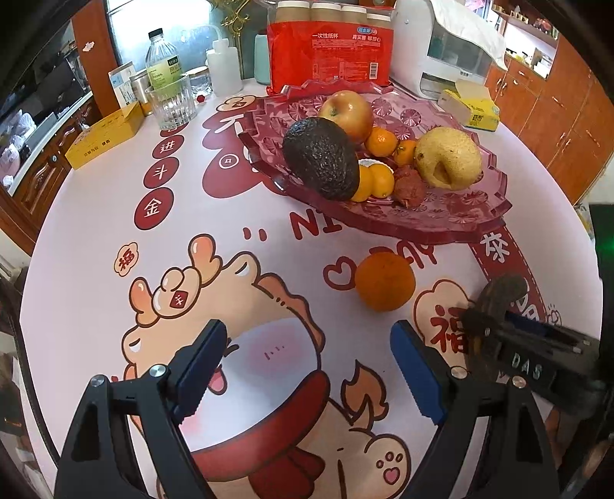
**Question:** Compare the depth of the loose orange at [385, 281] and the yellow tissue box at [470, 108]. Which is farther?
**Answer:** yellow tissue box

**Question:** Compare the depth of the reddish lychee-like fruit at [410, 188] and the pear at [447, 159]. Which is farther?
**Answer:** reddish lychee-like fruit

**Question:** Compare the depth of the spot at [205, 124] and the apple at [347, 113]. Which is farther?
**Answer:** spot at [205, 124]

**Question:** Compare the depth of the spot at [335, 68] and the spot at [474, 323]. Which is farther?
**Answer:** spot at [335, 68]

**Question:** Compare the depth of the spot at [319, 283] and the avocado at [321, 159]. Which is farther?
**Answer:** spot at [319, 283]

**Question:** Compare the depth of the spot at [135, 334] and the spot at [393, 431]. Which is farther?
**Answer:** spot at [135, 334]

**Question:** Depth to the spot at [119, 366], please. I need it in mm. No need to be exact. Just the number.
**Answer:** 143

